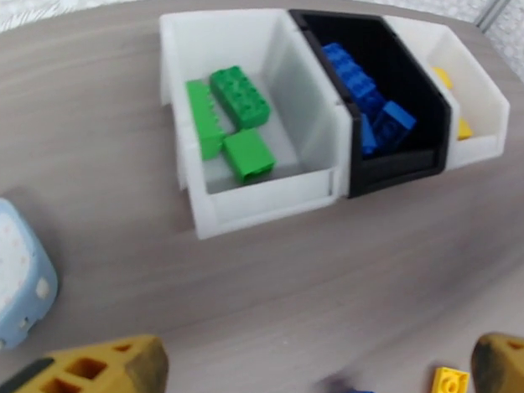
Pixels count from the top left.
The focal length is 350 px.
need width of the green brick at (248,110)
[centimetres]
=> A grasp on the green brick at (248,110) requires a jaw opening of about 3.4 cm.
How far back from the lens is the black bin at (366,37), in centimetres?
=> The black bin at (366,37) lies at roughly 36.2 cm from the camera.
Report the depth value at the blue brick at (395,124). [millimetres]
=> From the viewpoint of this photo, the blue brick at (395,124) is 319 mm away.
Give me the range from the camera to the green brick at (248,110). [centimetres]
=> Seen from the camera, the green brick at (248,110) lies at a depth of 29.4 cm.
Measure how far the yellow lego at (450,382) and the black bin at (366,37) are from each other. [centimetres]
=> From the yellow lego at (450,382) to the black bin at (366,37) it is 35.7 cm.
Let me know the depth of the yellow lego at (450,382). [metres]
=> The yellow lego at (450,382) appears at a camera distance of 0.242 m.
